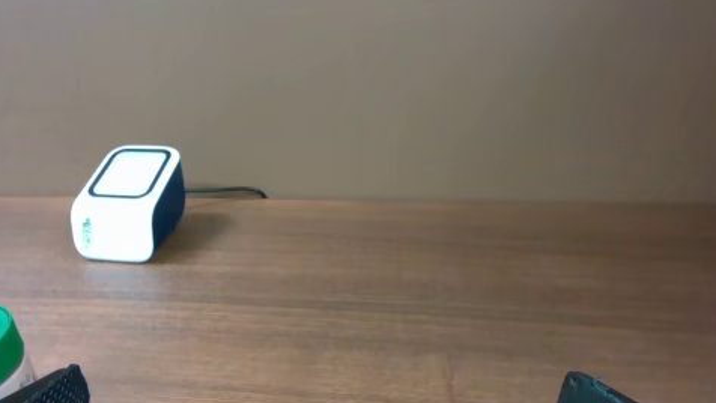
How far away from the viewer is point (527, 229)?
0.563 meters

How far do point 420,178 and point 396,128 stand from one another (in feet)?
0.236

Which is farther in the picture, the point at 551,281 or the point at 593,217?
the point at 593,217

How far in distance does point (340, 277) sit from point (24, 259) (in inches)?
13.30

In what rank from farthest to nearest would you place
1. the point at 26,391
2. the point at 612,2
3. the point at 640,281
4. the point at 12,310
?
1. the point at 612,2
2. the point at 640,281
3. the point at 12,310
4. the point at 26,391

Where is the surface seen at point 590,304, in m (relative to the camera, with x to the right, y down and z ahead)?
(0.202, 0.090, 0.438)

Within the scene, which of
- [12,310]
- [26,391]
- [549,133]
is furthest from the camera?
[549,133]

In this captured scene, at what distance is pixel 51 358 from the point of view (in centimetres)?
35.5

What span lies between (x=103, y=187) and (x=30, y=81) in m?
0.208

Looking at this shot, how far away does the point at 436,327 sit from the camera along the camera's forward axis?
40.4 centimetres

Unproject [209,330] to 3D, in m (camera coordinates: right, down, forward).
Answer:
(-0.122, 0.106, 0.392)

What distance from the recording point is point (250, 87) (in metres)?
0.575

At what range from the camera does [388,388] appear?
34.1cm

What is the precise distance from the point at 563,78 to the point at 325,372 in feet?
1.385

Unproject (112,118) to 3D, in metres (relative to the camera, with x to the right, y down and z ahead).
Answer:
(-0.309, -0.105, 0.593)

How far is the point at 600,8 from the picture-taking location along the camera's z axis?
53.5 cm

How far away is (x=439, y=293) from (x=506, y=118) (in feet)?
0.818

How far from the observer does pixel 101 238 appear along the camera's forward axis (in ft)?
1.552

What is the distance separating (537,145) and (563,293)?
0.214 m

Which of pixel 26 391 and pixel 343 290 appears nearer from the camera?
pixel 26 391

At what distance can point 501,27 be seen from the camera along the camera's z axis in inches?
21.43

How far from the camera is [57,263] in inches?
18.94

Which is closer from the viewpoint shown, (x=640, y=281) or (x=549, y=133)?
(x=640, y=281)
